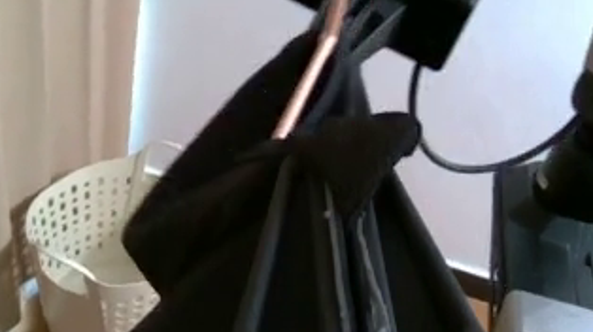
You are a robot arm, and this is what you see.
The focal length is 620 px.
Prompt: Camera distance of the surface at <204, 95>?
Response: 1.561 meters

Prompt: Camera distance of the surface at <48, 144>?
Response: 1.262 meters

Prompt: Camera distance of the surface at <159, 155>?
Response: 1.477 meters

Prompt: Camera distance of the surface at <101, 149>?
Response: 1.529 meters

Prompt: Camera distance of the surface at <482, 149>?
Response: 1.508 meters

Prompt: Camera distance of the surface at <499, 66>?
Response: 1.390 meters

